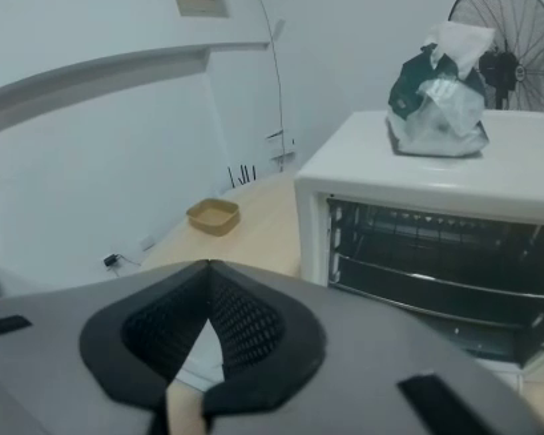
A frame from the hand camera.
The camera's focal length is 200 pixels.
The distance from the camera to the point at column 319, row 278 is 262 millimeters.
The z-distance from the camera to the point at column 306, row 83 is 1419 millimeters.
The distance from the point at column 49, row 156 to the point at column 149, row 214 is 678 millimeters.
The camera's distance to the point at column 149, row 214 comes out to 1113 millimeters.
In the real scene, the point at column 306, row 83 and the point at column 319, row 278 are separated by 1634 millimeters, point to point.
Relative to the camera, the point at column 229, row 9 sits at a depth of 936 millimeters.
